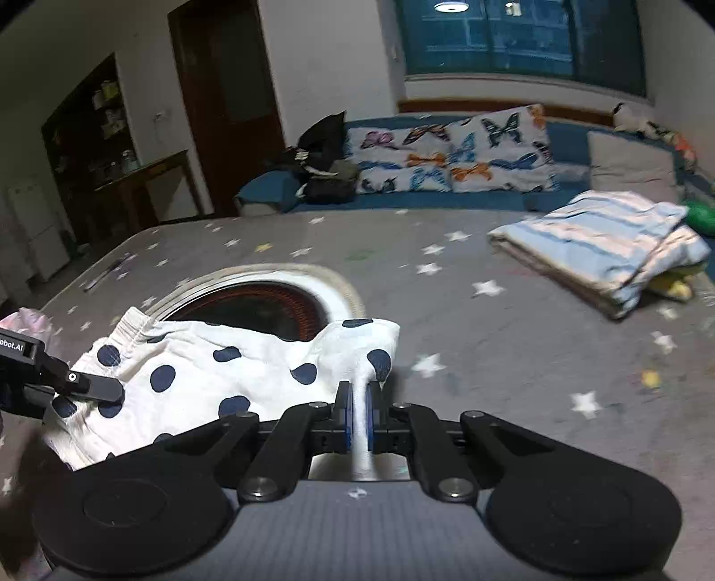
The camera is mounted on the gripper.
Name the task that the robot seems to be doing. Folding or handling a garment
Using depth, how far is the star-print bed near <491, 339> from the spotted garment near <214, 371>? The direct distance between the star-print bed near <491, 339> and the spotted garment near <214, 371> works out to 21.2 cm.
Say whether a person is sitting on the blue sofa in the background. No, nobody is sitting on the blue sofa.
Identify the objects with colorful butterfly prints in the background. They are cushions resting on the sofa.
